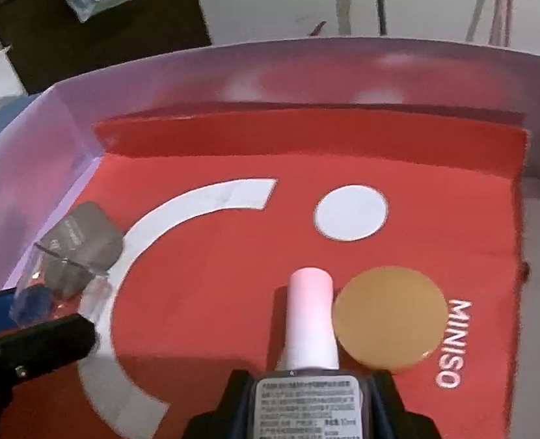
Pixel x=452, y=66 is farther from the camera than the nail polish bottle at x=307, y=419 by 2.2 inches.
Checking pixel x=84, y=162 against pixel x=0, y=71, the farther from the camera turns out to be pixel x=0, y=71.
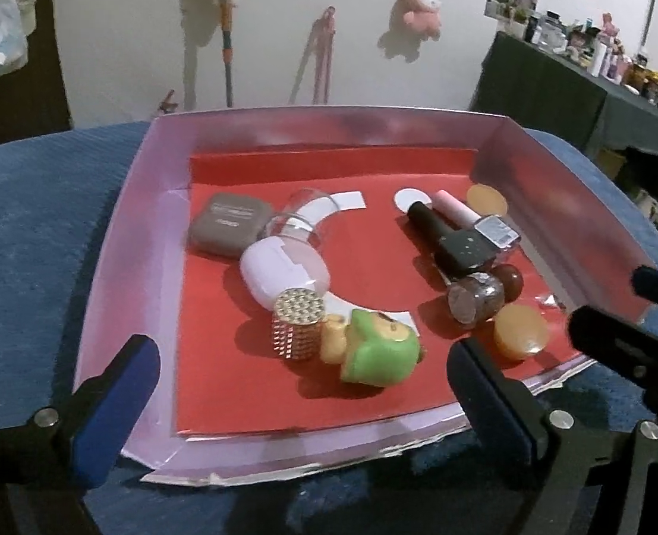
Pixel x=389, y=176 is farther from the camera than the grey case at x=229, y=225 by 3.3 inches.
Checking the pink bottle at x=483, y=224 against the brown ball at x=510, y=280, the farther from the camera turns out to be the pink bottle.
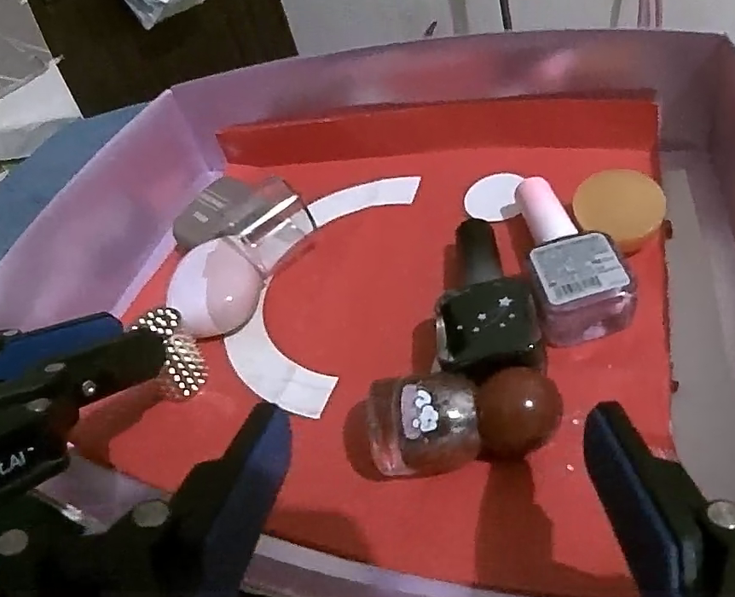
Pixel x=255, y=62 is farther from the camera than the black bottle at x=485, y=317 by 46.9 inches.
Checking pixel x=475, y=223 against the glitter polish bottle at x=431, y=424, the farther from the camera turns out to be pixel x=475, y=223.
